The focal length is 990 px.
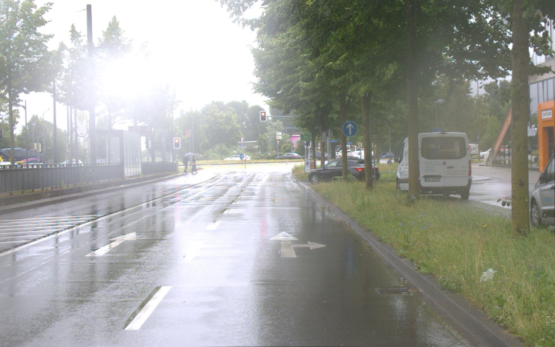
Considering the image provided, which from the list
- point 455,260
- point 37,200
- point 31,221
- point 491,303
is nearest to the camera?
point 491,303

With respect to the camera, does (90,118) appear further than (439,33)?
Yes

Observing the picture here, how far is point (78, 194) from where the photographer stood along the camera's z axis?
38573mm

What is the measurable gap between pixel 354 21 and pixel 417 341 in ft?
24.1

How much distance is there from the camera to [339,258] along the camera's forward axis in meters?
38.2

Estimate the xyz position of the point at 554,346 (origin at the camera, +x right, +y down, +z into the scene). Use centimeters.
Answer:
(195, 123, 694)

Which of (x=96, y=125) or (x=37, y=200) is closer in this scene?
(x=37, y=200)

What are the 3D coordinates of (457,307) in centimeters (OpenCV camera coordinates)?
(178, 134, 971)

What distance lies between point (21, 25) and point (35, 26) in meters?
1.37

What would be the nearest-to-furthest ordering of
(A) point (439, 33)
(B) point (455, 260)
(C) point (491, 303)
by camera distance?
(C) point (491, 303)
(B) point (455, 260)
(A) point (439, 33)

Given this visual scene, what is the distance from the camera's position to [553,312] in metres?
7.84

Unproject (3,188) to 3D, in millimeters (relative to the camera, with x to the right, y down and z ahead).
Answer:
(-7941, 539, 28893)

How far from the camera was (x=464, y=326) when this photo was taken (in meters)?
9.17

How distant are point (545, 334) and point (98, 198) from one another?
3361cm

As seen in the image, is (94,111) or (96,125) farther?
(96,125)

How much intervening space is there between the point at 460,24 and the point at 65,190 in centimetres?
1941

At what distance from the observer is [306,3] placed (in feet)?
68.6

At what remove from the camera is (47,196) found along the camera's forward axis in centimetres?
3365

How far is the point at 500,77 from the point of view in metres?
23.0

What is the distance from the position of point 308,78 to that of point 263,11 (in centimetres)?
1289

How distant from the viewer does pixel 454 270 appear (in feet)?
35.5

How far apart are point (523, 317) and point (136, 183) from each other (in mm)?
47046

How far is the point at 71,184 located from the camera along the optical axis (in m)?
37.9
